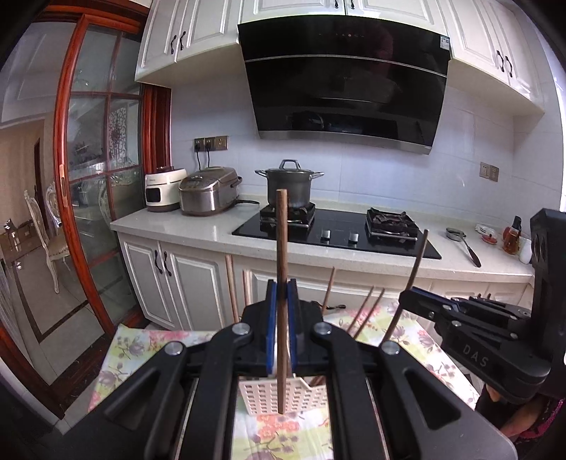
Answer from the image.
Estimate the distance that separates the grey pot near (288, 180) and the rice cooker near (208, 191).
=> Close to 39.0 cm.
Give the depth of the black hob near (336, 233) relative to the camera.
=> It's roughly 83.2 cm from the lens.
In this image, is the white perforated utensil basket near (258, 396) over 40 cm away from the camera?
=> nope
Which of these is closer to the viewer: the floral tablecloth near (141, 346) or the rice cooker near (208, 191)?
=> The floral tablecloth is nearer.
